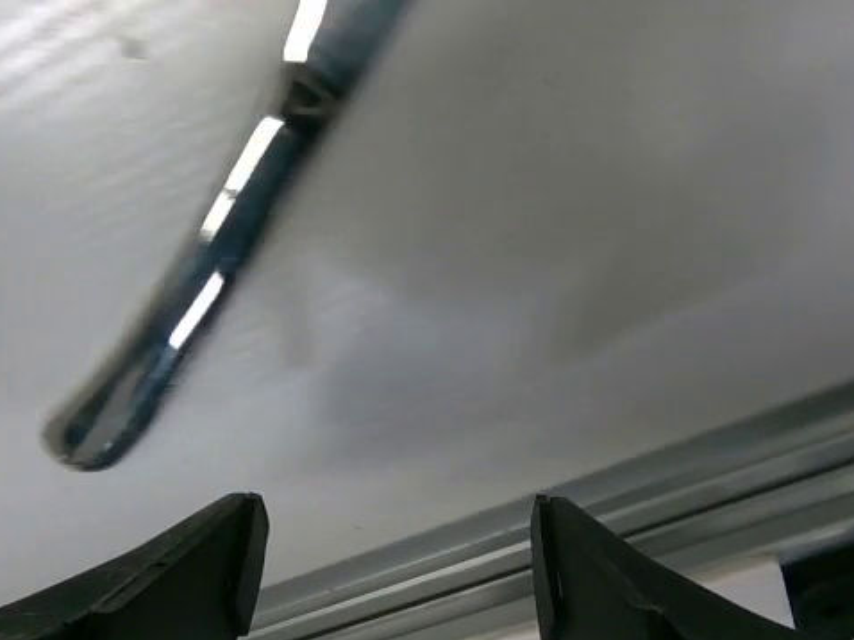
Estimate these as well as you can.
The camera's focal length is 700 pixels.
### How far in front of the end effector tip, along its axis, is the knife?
roughly 53 millimeters

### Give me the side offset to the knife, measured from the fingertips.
11 millimeters left

